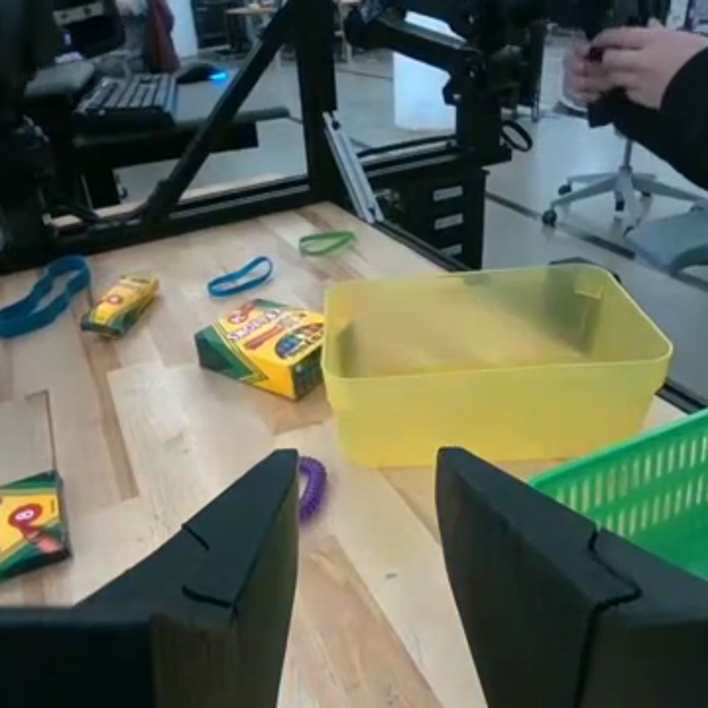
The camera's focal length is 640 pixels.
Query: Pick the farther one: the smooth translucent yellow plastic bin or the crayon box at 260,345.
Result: crayon box
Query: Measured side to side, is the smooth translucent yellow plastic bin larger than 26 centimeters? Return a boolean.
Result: False
